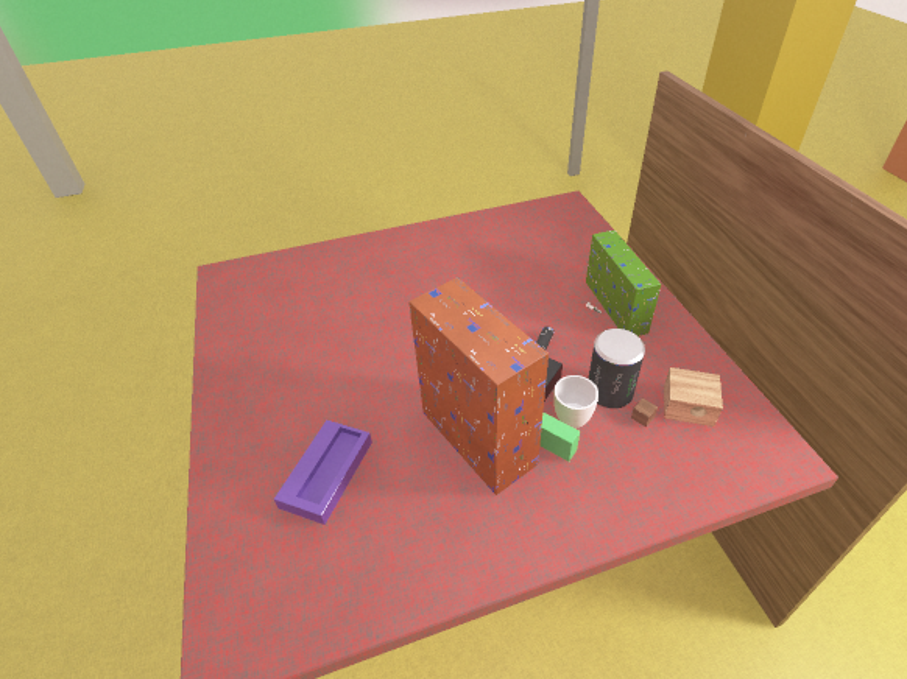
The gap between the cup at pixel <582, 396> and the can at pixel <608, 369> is 10 mm.
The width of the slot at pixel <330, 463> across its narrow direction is 36 mm.
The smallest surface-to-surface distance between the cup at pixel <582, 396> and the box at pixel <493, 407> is 69 mm.
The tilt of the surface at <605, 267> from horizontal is 89 deg.
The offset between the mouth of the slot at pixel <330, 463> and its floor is 12 mm.
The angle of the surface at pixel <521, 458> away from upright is 0 deg.
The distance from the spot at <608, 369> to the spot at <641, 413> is 89 mm.
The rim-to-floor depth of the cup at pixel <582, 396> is 54 mm.
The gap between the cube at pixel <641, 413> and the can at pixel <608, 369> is 16 mm.
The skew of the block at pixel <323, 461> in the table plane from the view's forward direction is 24 deg.
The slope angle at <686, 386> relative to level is 0 deg.
